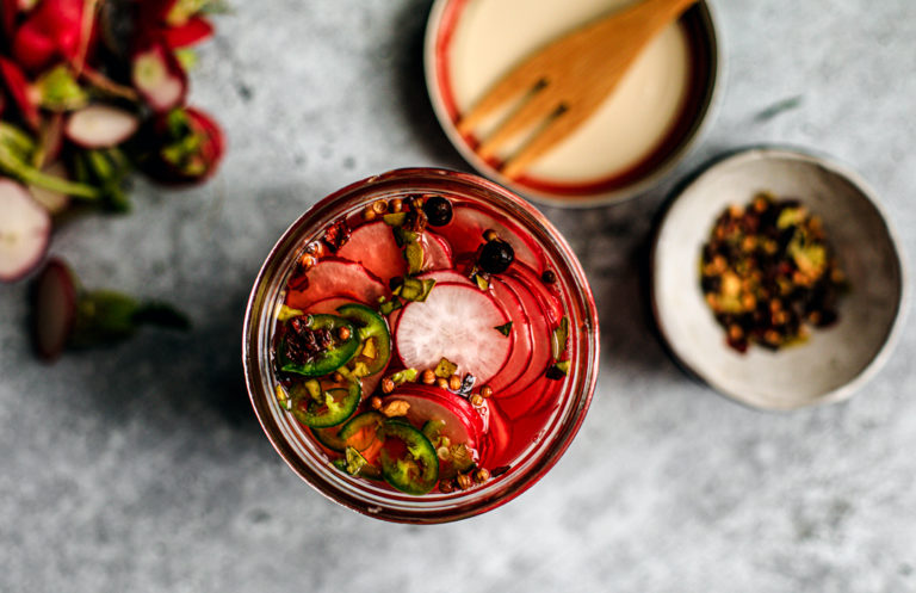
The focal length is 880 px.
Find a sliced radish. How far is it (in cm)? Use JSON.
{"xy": [534, 348], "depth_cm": 21.7}
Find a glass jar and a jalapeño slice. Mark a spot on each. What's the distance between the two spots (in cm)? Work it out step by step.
Glass jar: pixel (304, 440), depth ≈ 21.7 cm
Jalapeño slice: pixel (325, 356), depth ≈ 20.6 cm
Gap in the image plane ≈ 2.3 cm
Depth gap = 21.7 − 20.6 = 1.1 cm
Total distance = √(gap in the image plane² + depth gap²) = √(2.3² + 1.1²) = 2.5 cm
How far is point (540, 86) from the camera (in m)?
0.296
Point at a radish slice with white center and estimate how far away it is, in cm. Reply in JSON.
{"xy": [453, 332], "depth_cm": 21.3}
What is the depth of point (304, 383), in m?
0.214
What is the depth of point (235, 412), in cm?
30.4
